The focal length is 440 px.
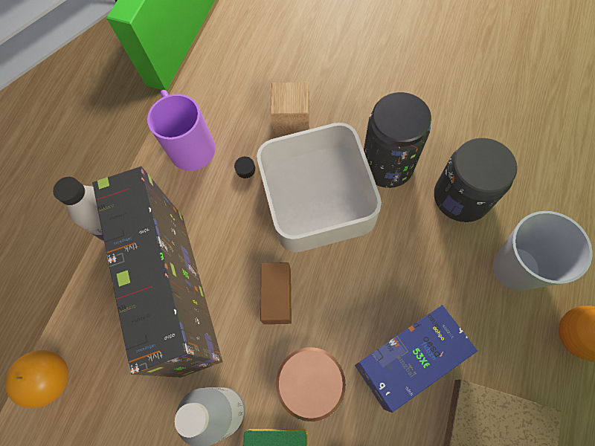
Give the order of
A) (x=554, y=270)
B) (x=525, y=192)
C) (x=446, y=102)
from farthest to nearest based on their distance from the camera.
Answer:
(x=446, y=102) > (x=525, y=192) > (x=554, y=270)

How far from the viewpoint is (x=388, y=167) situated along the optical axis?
591 millimetres

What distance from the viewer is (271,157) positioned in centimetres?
66.0

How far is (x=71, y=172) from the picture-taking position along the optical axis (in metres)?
1.516

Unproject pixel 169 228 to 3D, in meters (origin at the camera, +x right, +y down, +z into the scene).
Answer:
(-0.156, 0.007, 0.539)

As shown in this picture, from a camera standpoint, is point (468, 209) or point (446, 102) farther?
point (446, 102)

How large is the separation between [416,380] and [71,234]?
1.290m

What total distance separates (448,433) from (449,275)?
0.649ft

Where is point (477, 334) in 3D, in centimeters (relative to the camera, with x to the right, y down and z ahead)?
(23.5, 14.5, 57.7)

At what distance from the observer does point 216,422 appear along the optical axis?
446 millimetres

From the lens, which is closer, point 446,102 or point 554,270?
point 554,270

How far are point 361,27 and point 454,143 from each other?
0.266 metres

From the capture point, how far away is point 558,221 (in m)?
0.528

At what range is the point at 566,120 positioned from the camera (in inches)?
26.69

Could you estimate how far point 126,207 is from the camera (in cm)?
49.0

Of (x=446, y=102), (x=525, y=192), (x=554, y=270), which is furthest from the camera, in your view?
(x=446, y=102)

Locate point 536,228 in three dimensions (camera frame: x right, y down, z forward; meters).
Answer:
(0.300, 0.007, 0.556)

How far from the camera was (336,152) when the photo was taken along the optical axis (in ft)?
2.222

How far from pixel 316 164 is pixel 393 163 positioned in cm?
13.5

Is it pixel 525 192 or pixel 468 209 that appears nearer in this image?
pixel 468 209

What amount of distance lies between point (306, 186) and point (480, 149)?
24.3cm

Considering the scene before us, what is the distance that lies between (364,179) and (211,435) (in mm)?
379

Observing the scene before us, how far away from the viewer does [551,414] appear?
515 millimetres
